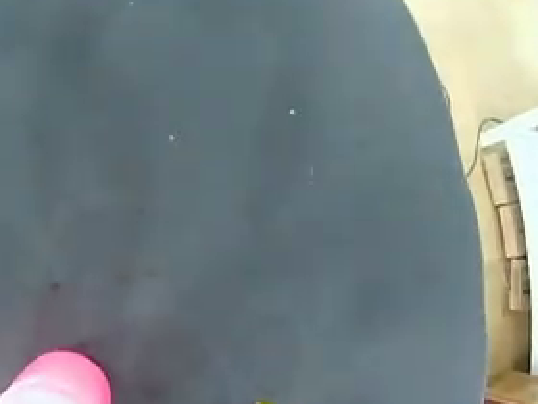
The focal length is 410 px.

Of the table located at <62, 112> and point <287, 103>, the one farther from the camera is point <287, 103>.
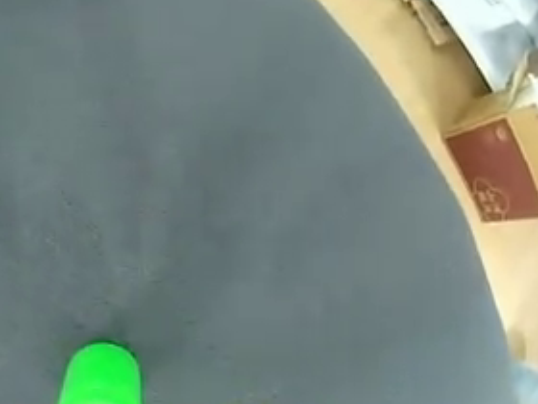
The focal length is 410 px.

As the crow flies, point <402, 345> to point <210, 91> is 0.140 m.
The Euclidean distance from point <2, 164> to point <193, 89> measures 0.080 m.
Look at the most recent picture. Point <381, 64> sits 1.127 m from the camera.
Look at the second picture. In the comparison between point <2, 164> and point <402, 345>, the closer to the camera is point <2, 164>.
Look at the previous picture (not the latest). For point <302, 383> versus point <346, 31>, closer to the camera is point <302, 383>.
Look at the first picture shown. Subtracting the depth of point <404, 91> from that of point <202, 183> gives -0.048 m.
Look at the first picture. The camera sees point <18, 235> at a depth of 0.140 m.
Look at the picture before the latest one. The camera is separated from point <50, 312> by 0.139 m.
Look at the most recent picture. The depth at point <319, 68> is 0.178 m.
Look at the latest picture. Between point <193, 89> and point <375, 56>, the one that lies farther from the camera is point <375, 56>.
